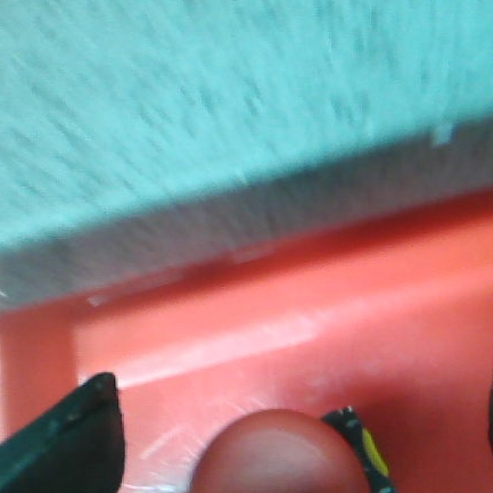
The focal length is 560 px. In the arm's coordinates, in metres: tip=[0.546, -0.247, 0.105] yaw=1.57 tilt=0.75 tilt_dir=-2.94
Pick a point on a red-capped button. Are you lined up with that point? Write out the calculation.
Red-capped button: at (270, 474)
Where the gripper would land, going straight down: (311, 408)
Offset right in the image ≈ -0.006 m
Offset up in the image ≈ -0.013 m
Image right, in the arm's axes = (cos(yaw), sin(yaw)) = (cos(1.57), sin(1.57)) = (0.001, 1.000)
Image up, in the arm's axes = (-sin(yaw), cos(yaw)) = (-1.000, 0.001)
Move = offset right × image right + offset up × image up = -0.006 × (0.001, 1.000) + (-0.013) × (-1.000, 0.001) = (0.013, -0.006) m
Goal = tip + move = (0.546, -0.247) + (0.013, -0.006) = (0.559, -0.253) m
Length of the move = √(0.013² + (-0.006)²) = 0.014 m
Lined up (within 0.02 m)? 0.014 < 0.02, so yes
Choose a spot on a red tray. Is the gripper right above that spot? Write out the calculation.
Red tray: at (453, 314)
Where the gripper would land, going straight down: (311, 408)
Offset right in the image ≈ 0.036 m
Offset up in the image ≈ 0.033 m
Image right, in the arm's axes = (cos(yaw), sin(yaw)) = (cos(1.57), sin(1.57)) = (0.001, 1.000)
Image up, in the arm's axes = (-sin(yaw), cos(yaw)) = (-1.000, 0.001)
Move = offset right × image right + offset up × image up = 0.036 × (0.001, 1.000) + 0.033 × (-1.000, 0.001) = (-0.033, 0.036) m
Goal = tip + move = (0.546, -0.247) + (-0.033, 0.036) = (0.513, -0.211) m
Length of the move = √((-0.033)² + 0.036²) = 0.049 m
Lined up (within 0.02 m)? 0.049 ≥ 0.02, so no
